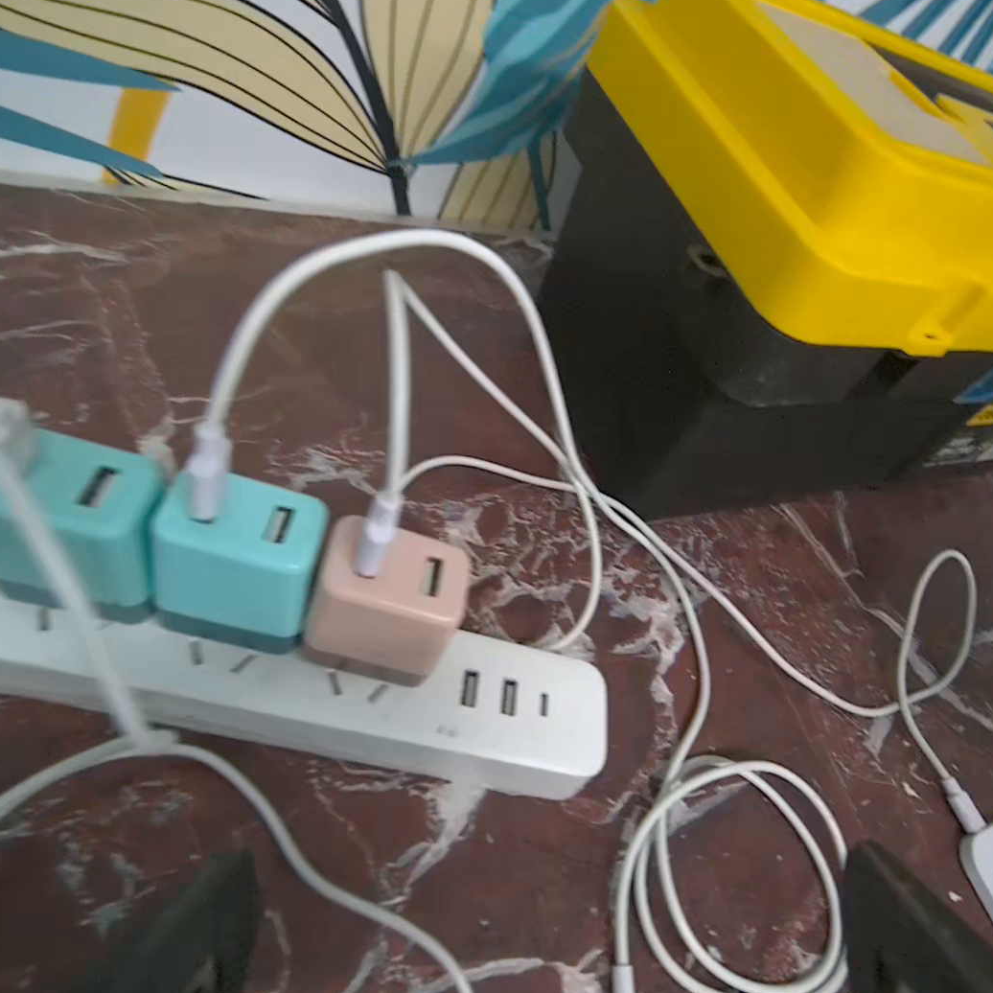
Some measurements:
Question: For the plug at pixel column 383, row 624, is its width over 2 cm?
A) Yes
B) No
Answer: A

Question: please estimate depth for the plug at pixel column 383, row 624
A) 39 cm
B) 18 cm
Answer: B

Question: From the camera, how far is the white power strip?
A) 22 cm
B) 12 cm
Answer: A

